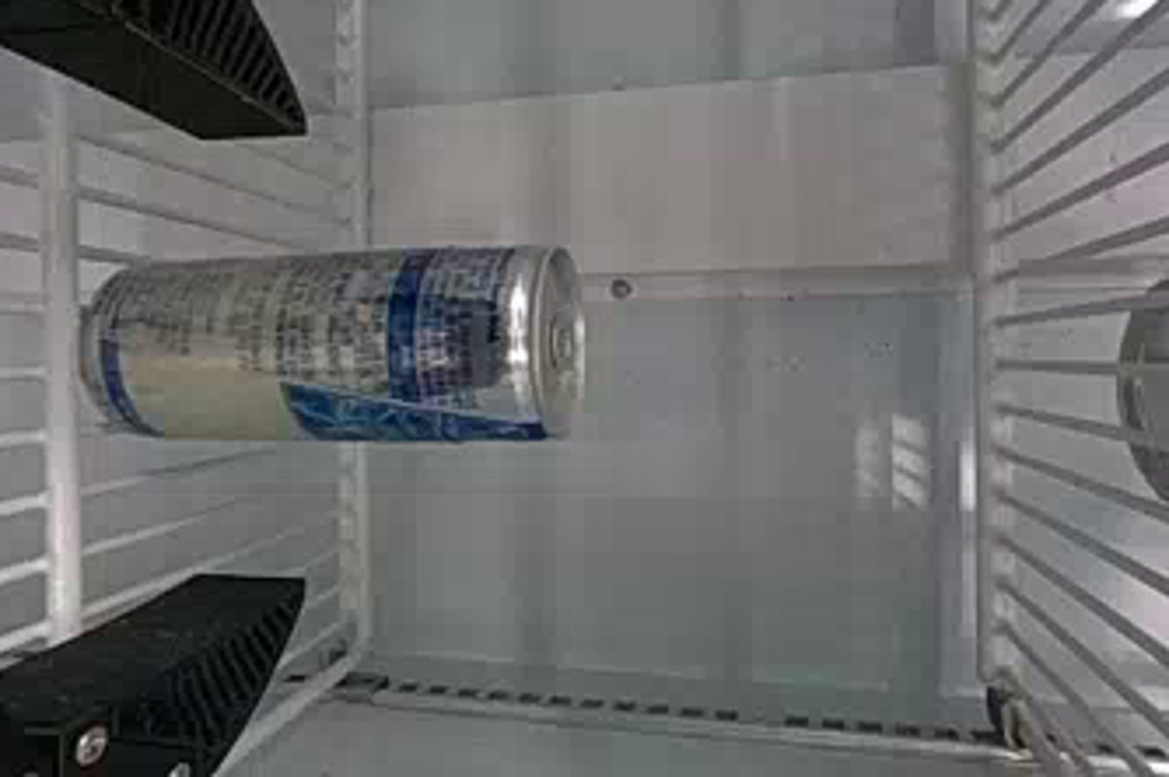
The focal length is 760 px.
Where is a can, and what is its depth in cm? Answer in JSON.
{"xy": [404, 344], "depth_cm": 18.4}
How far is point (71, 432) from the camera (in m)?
0.200
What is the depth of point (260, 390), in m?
0.195
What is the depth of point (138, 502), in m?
0.384
